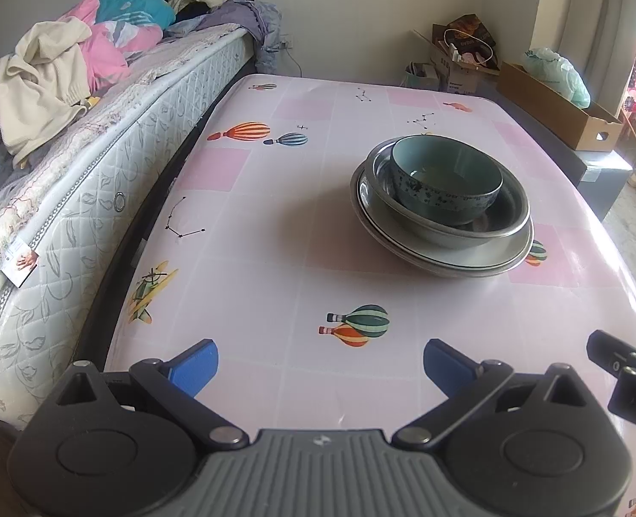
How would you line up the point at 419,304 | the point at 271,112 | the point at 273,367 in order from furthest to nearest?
1. the point at 271,112
2. the point at 419,304
3. the point at 273,367

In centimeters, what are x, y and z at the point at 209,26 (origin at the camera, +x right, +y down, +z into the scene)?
(-49.9, -107.3, 111.9)

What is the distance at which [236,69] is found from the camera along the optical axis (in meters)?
1.272

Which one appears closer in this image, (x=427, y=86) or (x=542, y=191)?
(x=542, y=191)

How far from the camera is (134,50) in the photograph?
2.861 ft

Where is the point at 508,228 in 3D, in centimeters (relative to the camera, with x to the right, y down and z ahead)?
(16.7, -2.8, 24.3)

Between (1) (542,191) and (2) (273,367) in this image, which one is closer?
(2) (273,367)

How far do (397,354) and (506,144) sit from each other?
0.439 metres

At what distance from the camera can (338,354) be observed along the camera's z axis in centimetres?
24.0

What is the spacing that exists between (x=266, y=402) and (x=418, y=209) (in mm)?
206

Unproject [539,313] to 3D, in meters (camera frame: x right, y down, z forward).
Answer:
(0.217, 0.052, 0.254)

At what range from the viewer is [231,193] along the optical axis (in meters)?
0.361

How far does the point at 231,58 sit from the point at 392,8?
3.176 feet

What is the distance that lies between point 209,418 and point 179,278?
24.4 centimetres

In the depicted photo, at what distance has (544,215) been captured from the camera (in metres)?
0.344

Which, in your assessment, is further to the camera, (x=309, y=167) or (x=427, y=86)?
(x=427, y=86)

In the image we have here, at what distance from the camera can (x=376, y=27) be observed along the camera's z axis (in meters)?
1.455

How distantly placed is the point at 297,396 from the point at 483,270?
18.3cm

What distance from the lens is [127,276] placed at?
61.4 cm

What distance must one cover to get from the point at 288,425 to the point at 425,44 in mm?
1985

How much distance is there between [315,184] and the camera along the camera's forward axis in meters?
0.372

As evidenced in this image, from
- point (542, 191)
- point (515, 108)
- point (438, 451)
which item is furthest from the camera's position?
point (515, 108)

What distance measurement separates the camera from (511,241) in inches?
10.35
